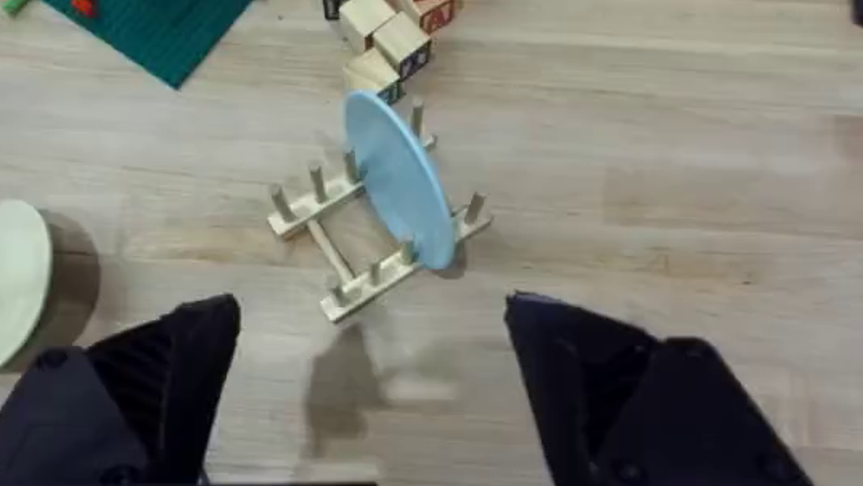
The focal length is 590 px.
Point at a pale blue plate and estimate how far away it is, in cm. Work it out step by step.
Position in the image: (396, 164)
Edge pixels: (363, 92), (438, 267)
Apparent size = sqrt((438 - 363)**2 + (267 - 92)**2) = 190 px
True size ~ 10.7 cm
Depth = focal length * true size / apparent size = 590 * 10.7 / 190 = 33.2 cm
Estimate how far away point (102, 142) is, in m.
0.428
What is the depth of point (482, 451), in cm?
37.3
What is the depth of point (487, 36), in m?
0.438
